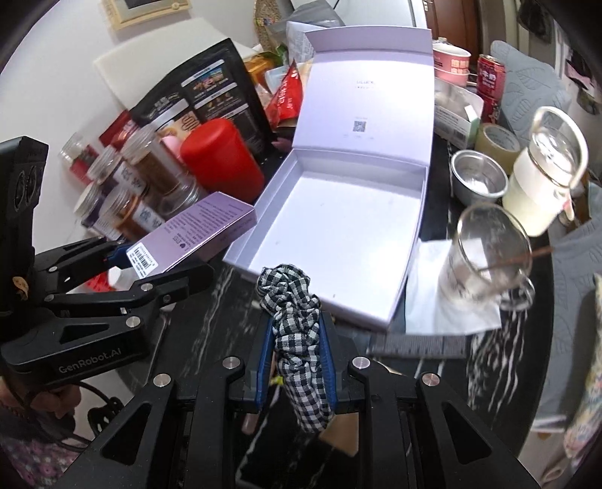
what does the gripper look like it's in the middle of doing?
It seems to be moving a bunched-up checked cloth item, probably to put it in the box ahead.
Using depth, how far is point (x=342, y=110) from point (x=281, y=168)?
13.8cm
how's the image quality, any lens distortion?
Fairly sharp and well lit, with wide-angle fisheye distortion.
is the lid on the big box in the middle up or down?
The lid is up, so the box is open.
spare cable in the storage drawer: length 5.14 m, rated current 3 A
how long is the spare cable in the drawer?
The spare cable is 5.14 m long.
